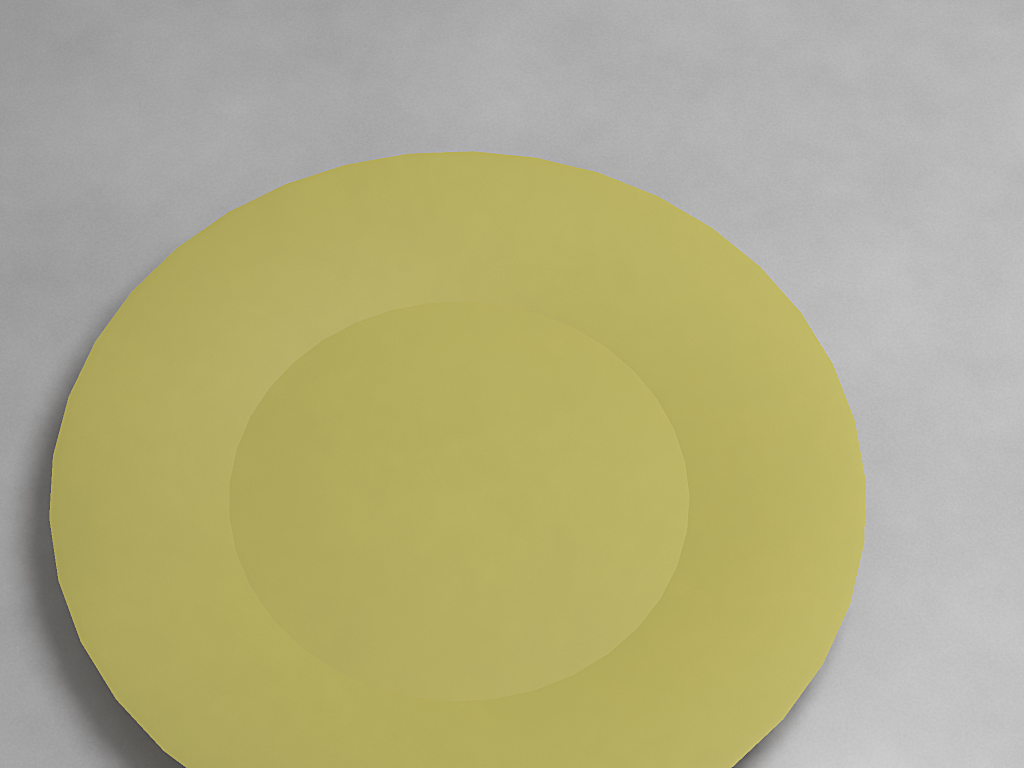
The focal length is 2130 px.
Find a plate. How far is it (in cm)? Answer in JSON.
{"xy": [457, 480], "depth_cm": 64.7}
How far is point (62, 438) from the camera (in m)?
0.64
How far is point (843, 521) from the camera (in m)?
0.63
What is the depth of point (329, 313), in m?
0.68
